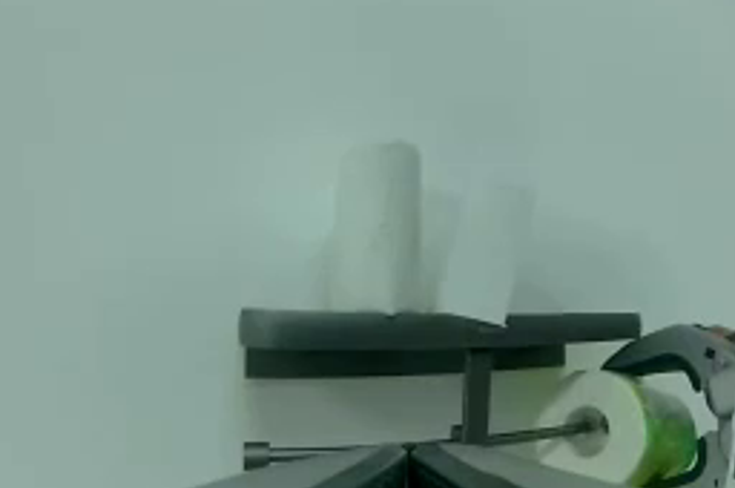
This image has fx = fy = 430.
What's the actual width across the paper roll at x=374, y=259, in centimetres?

around 4.9 centimetres

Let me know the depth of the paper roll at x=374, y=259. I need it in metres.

around 0.239 metres

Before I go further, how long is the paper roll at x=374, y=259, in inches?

around 3.8 inches

